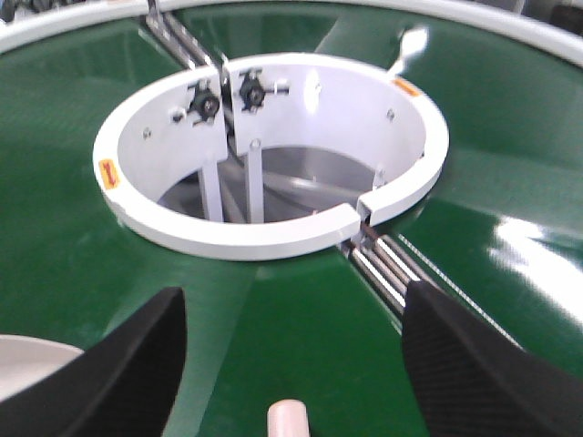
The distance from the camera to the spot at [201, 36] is 1265 mm.
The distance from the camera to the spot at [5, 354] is 508 mm.
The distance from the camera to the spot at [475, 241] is 693 mm.
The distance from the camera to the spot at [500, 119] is 958 mm.
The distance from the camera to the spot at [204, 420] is 487 mm.
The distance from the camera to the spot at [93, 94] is 1009 mm.
